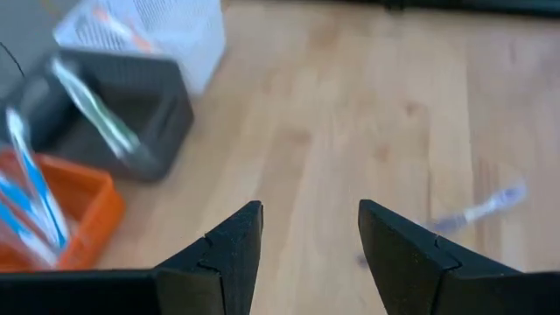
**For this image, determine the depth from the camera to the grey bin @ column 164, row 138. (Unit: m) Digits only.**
0.322

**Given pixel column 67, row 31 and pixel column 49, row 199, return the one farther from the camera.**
pixel column 67, row 31

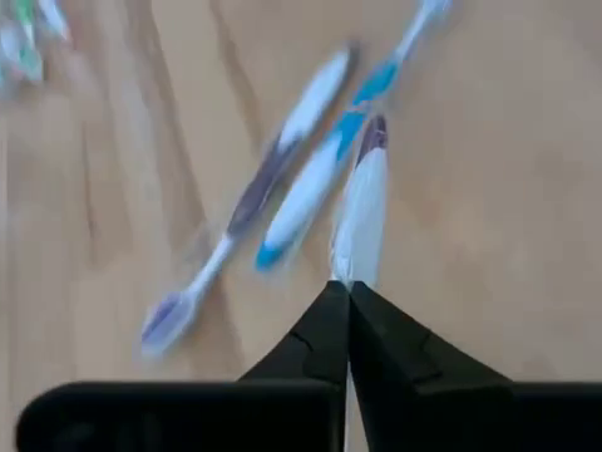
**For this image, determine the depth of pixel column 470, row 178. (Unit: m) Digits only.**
0.170

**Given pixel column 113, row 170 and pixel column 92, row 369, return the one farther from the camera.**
pixel column 113, row 170

